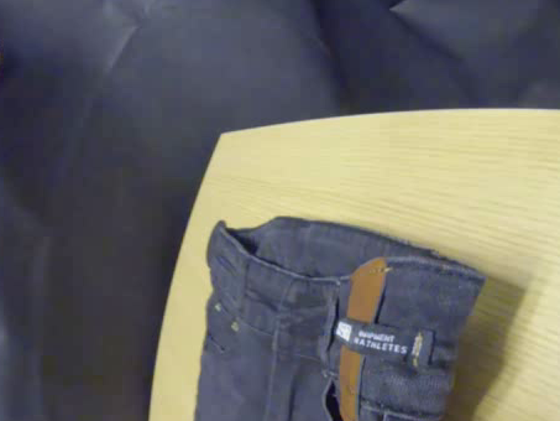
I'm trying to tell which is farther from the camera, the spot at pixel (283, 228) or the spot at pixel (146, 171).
The spot at pixel (146, 171).
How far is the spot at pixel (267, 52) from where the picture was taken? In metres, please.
0.579 m.
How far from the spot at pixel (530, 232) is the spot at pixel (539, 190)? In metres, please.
0.022 m.
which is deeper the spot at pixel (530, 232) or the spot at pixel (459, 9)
The spot at pixel (459, 9).
